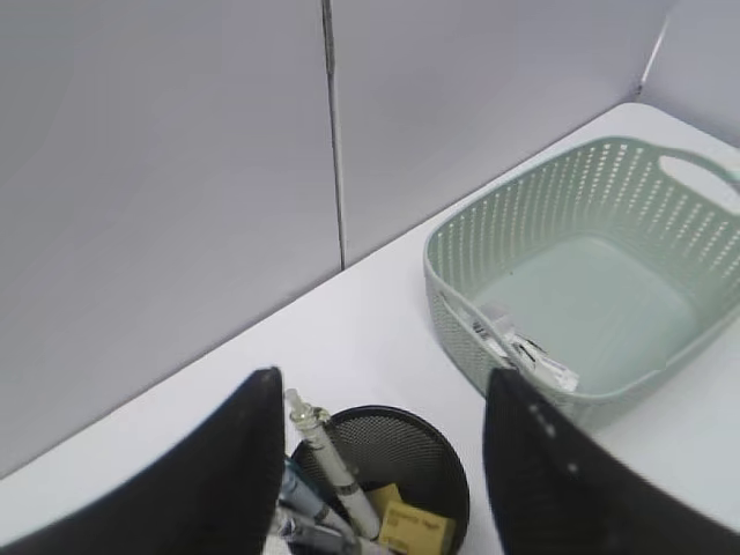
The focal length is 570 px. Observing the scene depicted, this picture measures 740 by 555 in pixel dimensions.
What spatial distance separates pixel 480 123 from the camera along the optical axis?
46.8 cm

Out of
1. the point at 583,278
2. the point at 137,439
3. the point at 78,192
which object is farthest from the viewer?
the point at 583,278

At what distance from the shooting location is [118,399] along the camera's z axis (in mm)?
384

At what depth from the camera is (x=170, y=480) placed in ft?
0.250

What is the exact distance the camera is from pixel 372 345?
41.6 centimetres

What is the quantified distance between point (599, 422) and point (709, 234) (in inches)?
6.70

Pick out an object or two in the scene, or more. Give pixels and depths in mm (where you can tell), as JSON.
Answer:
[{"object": "yellow eraser", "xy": [412, 528], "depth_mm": 268}, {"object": "waste paper", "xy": [525, 346]}]

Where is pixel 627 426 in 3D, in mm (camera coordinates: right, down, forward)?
(165, 109, 368)

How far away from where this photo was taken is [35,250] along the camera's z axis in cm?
28.1

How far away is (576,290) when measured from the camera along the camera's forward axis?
0.441 m

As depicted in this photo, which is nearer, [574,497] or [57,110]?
[574,497]

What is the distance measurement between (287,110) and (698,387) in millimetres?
323

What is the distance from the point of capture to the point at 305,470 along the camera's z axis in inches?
10.35

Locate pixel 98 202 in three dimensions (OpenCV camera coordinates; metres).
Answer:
(-0.136, -0.027, 0.288)

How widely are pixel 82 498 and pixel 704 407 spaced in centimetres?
39.7

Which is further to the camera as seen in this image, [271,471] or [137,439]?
[137,439]

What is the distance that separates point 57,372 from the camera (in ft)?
1.101

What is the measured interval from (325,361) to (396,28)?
0.227 m
